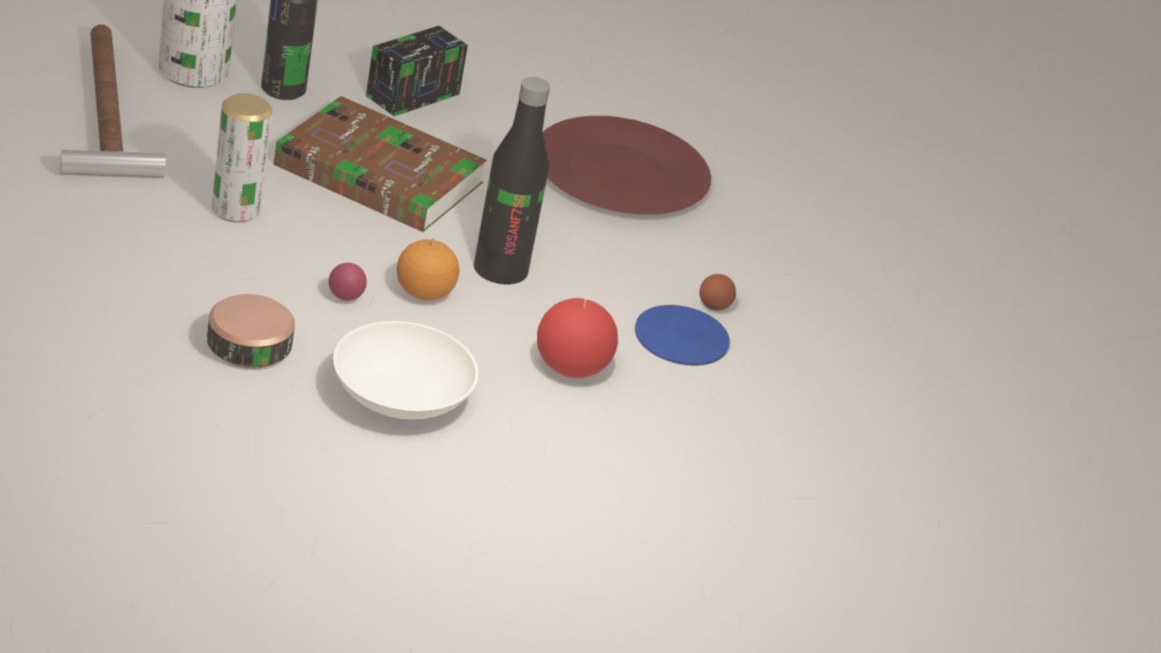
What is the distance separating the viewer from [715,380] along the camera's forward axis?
2.496 m

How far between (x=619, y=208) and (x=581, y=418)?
378 millimetres

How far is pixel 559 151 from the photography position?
2.788 m

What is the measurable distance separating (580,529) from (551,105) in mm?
772

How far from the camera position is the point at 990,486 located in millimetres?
2432

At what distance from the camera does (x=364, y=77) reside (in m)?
2.866

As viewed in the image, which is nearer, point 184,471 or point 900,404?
point 184,471

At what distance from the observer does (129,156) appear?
102.17 inches

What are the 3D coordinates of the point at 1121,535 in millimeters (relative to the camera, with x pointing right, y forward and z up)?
(540, 2404, -209)

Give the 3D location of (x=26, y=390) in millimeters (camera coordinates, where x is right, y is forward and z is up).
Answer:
(-526, 2289, -61)

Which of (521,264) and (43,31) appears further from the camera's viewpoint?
(43,31)

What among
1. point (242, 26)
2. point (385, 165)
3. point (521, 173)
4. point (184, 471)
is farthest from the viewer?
point (242, 26)

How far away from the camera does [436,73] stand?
2.818 m

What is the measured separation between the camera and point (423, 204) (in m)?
2.611

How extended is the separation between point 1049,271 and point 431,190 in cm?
72.6

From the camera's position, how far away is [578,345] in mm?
2407

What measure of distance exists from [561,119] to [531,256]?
343mm
